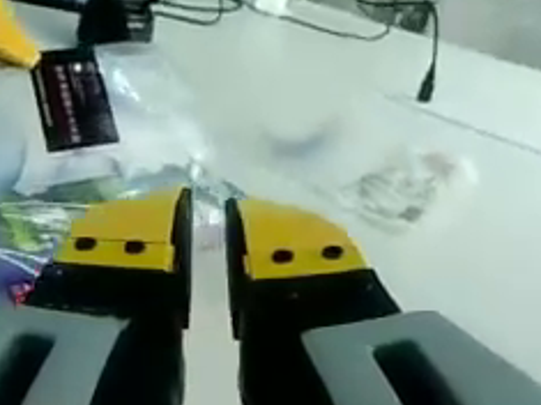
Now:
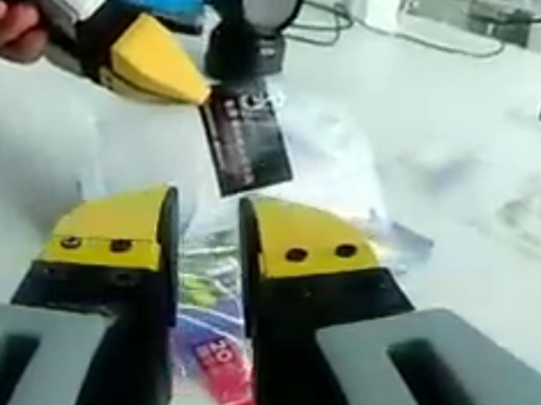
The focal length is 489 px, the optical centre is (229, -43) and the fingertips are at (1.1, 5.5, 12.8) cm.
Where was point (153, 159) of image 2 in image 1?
out of view
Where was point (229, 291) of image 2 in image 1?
[52, 238]
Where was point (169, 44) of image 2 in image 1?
[4, 10]
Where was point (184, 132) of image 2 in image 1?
[17, 93]
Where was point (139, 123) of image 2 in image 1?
out of view
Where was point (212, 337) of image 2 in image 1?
[30, 278]
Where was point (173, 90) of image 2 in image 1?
[7, 54]
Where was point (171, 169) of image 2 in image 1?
[4, 126]
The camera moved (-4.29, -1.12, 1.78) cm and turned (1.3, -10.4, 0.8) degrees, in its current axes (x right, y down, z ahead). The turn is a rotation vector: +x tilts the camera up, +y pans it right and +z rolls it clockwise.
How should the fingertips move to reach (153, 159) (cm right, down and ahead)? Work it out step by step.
In image 1: out of view, so can't triangulate
Depth ≈ 19.7 cm
Right of the camera ≈ -3.3 cm
Down from the camera ≈ 8.8 cm
Offset = (right, down, depth) - fingertips = (-3.3, 8.8, 19.7) - (1.1, 5.5, 12.8) = (-4.4, 3.3, 6.9) cm
If I closed now, would that point be between the fingertips? no
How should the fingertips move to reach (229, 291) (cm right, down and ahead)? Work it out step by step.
In image 1: (52, 238)
Lens distortion: too large to triangulate
Depth ≈ 16.7 cm
Right of the camera ≈ 0.0 cm
Down from the camera ≈ 13.7 cm
Offset = (right, down, depth) - fingertips = (0.0, 13.7, 16.7) - (1.1, 5.5, 12.8) = (-1.1, 8.2, 3.9) cm
If I closed now, would that point be between the fingertips? no
